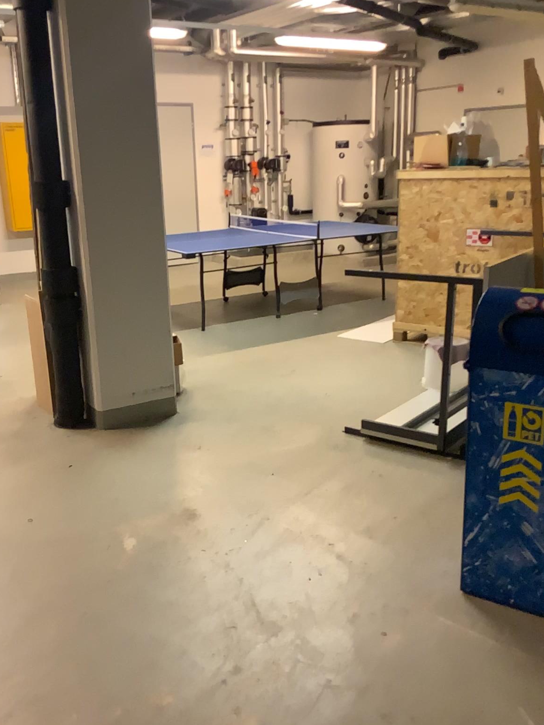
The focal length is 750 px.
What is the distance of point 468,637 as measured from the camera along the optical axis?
7.99 ft

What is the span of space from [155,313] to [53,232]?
735mm

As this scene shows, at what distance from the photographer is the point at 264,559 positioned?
2918mm

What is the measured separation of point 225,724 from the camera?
82.6 inches

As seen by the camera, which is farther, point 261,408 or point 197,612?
point 261,408

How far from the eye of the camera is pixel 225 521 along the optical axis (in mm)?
3231

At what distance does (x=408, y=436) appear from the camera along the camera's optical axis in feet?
13.1

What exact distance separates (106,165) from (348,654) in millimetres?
2828

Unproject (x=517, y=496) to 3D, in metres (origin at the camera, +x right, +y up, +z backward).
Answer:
(0.81, -0.44, -2.50)

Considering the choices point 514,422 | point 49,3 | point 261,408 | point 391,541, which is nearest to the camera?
point 514,422

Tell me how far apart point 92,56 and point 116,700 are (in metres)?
3.14

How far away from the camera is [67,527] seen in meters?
3.19

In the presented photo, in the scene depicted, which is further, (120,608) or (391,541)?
(391,541)

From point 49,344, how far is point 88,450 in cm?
71

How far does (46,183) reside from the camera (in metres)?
4.06

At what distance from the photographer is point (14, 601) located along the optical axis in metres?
2.67

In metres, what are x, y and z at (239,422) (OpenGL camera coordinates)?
(-0.19, -0.35, -4.35)

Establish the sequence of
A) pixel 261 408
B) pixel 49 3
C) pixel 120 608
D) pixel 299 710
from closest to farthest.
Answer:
pixel 299 710
pixel 120 608
pixel 49 3
pixel 261 408

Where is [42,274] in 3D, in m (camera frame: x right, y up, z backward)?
(-1.31, 0.50, -4.22)

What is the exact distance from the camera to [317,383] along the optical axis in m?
4.97

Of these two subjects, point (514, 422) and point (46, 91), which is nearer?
point (514, 422)

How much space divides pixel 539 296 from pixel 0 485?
103 inches

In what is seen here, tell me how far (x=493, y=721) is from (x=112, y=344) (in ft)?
9.47
